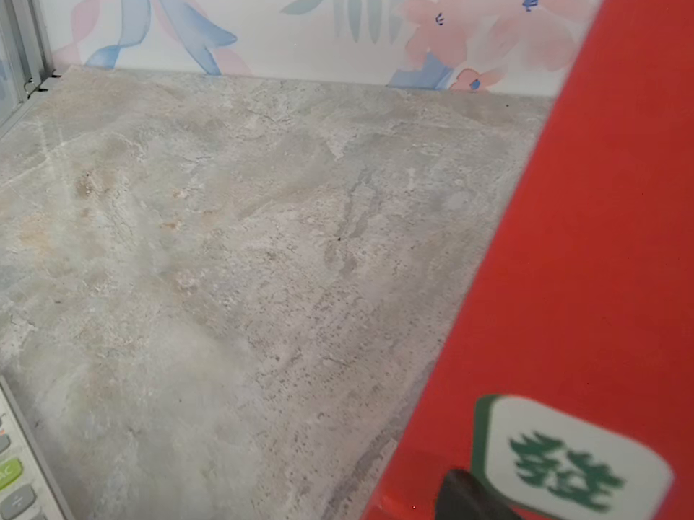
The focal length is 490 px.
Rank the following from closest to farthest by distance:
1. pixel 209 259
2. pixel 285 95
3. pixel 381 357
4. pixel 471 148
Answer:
pixel 381 357
pixel 209 259
pixel 471 148
pixel 285 95

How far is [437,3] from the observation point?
1.420 ft

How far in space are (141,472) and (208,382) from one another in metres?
0.044

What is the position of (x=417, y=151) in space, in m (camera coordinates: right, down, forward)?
(0.045, -0.073, 0.367)

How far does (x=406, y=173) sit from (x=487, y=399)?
263 millimetres

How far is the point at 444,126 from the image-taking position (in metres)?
0.395

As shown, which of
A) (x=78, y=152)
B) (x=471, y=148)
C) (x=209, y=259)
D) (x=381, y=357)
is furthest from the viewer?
(x=471, y=148)

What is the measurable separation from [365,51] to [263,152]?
17.1cm

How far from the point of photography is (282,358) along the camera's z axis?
0.227 meters

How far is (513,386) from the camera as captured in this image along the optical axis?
0.090 metres

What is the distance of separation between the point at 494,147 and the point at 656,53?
330mm

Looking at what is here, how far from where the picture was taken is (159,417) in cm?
19.5

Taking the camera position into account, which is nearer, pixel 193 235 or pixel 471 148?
pixel 193 235

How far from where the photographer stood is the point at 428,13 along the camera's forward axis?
0.437m

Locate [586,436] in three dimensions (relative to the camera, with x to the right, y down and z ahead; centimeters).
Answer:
(3.4, 2.5, 9.0)

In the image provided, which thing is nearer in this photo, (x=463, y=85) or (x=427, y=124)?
(x=427, y=124)

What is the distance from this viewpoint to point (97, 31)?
1.370 ft

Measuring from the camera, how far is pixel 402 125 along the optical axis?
38.8cm

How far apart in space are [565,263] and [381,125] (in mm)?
323

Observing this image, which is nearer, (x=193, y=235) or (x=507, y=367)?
(x=507, y=367)

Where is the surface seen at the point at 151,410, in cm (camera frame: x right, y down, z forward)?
(-8.3, 6.0, 19.6)

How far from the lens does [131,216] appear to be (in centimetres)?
27.3

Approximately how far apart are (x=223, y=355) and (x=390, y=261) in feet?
0.353
